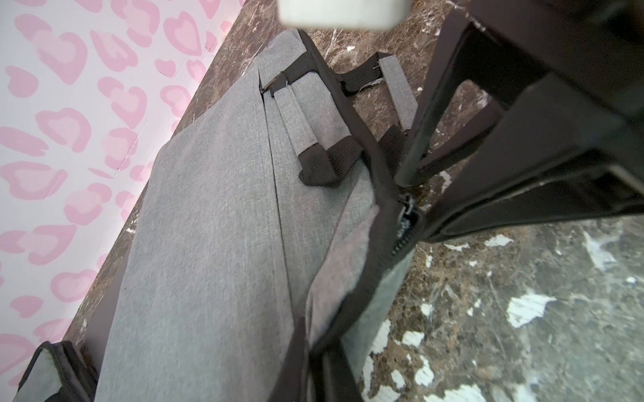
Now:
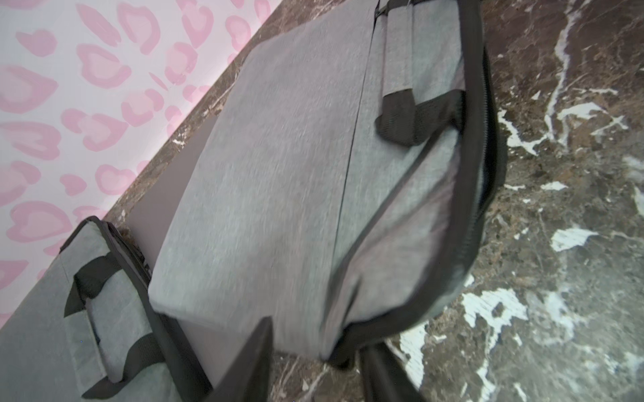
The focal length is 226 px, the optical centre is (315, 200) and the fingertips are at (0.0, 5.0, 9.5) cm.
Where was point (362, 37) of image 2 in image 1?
[255, 110]
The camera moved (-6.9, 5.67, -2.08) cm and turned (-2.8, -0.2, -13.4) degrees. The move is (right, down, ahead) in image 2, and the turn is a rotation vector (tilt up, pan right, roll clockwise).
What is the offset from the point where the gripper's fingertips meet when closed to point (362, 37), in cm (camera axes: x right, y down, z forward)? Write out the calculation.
In image 1: (255, 110)
Lens distortion: small
Without the rotation = (255, 110) rotated by (2.8, 0.2, 13.4) degrees = (279, 85)
Disparity in x = 279 - 362 = -83 px
Pixels from centre = 279 - 315 = -36 px
Depth = (focal length × move right - pixels from centre × move ahead) / disparity = (226 × (-6.9) - (-36) × (-2.08)) / (-83) = (-1559.4 - 74.88) / (-83) = -1634.28 / (-83) = 19.7 cm
Right of the camera ≈ 4.1 cm
Down from the camera ≈ -13.3 cm
Offset = (right, down, depth) - fingertips = (4.1, -13.3, 19.7) - (0.0, 5.0, 9.5) = (4.1, -18.3, 10.2) cm
Between the fingers? no
